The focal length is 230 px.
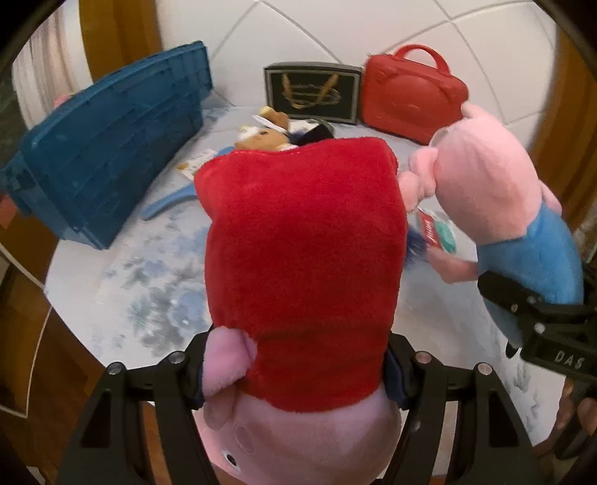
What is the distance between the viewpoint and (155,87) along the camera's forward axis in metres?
0.316

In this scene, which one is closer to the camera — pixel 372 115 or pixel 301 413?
pixel 301 413

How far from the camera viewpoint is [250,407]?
73mm

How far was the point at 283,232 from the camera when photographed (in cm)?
6.8

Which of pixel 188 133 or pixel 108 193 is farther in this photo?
pixel 188 133

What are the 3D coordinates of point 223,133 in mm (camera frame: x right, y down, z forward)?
(-214, -335, 575)

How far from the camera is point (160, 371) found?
0.061m

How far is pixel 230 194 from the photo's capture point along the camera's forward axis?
0.074 meters

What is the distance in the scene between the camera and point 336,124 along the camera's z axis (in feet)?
1.917

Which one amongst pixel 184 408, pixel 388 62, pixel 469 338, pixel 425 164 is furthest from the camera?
pixel 388 62

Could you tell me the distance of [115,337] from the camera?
0.832ft

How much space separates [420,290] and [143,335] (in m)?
0.404

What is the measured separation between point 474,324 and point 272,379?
33.1 centimetres

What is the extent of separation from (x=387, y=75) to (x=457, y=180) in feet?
1.616

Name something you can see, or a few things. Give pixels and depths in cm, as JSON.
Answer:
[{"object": "red-dressed pig plush", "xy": [304, 261], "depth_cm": 6.8}]

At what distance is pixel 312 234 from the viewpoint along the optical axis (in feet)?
0.220

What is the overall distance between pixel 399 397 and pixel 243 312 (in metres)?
0.063

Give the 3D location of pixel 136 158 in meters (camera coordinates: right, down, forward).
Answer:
(-0.316, -0.180, 0.341)
